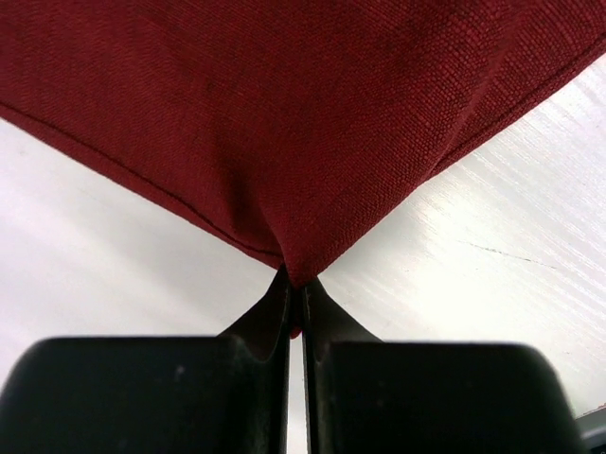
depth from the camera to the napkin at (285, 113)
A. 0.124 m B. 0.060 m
A.
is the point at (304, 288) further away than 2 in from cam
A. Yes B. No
A.
